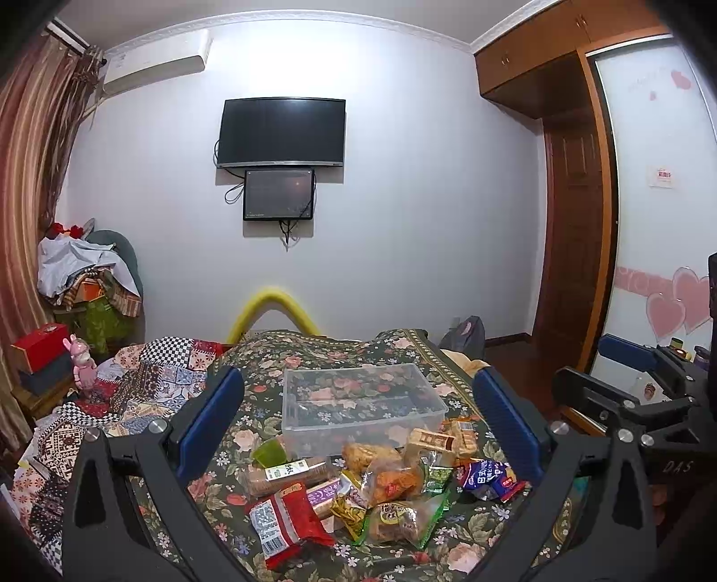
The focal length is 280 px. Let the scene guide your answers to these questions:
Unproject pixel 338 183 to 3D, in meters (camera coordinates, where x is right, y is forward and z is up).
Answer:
(-0.123, 1.539, 0.623)

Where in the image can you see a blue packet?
[491,479]

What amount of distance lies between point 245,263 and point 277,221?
309 mm

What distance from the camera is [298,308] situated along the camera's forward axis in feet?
5.378

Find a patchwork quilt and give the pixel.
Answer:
(135, 385)

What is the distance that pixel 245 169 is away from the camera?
4.523 ft

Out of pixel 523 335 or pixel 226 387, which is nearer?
pixel 226 387

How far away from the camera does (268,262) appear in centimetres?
154.8

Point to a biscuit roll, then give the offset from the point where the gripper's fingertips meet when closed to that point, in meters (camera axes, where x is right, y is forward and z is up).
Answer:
(287, 475), offset (-0.095, 0.165, -0.212)

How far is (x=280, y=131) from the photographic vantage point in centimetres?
131.8

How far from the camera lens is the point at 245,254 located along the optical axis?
4.934ft

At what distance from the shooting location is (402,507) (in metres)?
0.221

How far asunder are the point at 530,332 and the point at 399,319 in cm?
133.6

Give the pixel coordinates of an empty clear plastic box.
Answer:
(363, 405)

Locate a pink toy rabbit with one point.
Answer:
(83, 363)

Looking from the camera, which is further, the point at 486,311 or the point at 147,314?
the point at 486,311

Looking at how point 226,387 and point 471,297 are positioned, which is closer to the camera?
point 226,387

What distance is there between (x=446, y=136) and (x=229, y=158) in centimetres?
139.8

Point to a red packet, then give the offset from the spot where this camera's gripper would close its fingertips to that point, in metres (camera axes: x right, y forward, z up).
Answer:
(287, 515), offset (-0.080, 0.092, -0.219)

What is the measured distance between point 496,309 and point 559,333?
1.969 feet

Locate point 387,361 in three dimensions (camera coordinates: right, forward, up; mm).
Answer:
(80, 755, -203)

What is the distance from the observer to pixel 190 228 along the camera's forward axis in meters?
1.380

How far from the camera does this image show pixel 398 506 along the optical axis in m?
0.227
